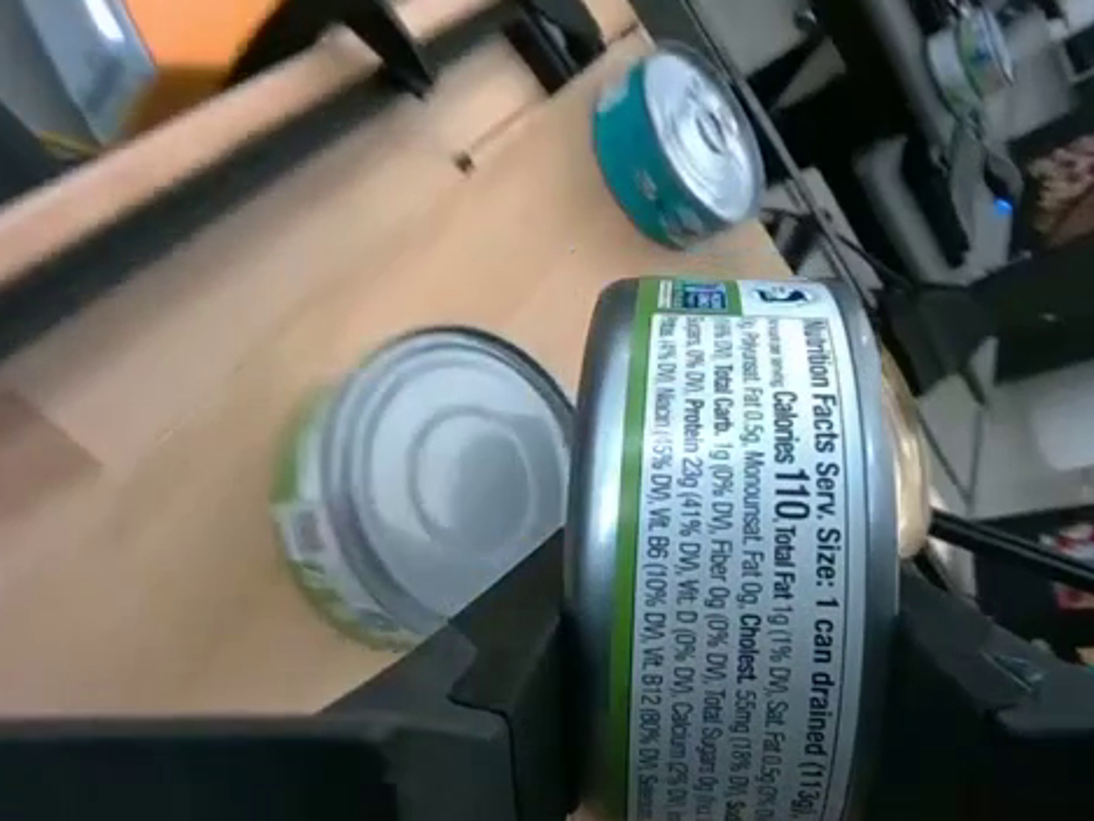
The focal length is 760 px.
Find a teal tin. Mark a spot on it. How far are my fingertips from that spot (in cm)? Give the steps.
Where the fingertips would meet: pixel (696, 559), depth ≈ 11.0 cm
Teal tin: pixel (679, 145), depth ≈ 32.0 cm
Ahead = object depth - fingertip depth = 32.0 - 11.0 = 21.0 cm
Right of the fingertips ≈ 1.2 cm
Down from the fingertips ≈ -13.9 cm
Straight-line distance = sqrt(ahead^2 + right^2 + down^2) = sqrt(21.0^2 + 1.2^2 + (-13.9)^2) = 25.2 cm
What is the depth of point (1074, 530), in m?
2.992
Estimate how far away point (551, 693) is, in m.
0.074
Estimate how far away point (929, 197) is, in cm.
93.3
